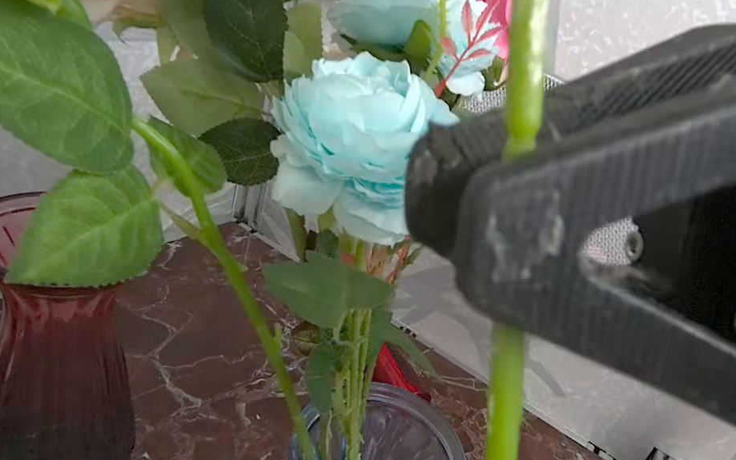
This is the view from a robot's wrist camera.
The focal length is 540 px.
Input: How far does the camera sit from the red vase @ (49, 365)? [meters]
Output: Looks like 0.415 m.
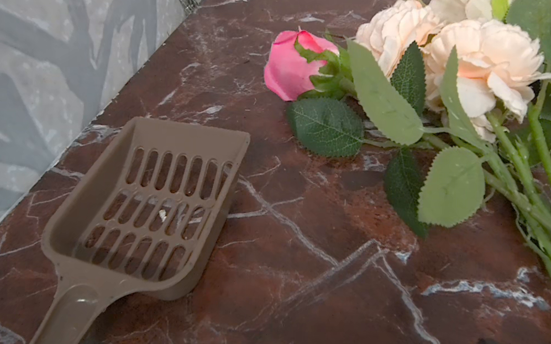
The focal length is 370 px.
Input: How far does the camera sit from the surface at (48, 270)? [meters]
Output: Looks like 0.209 m.
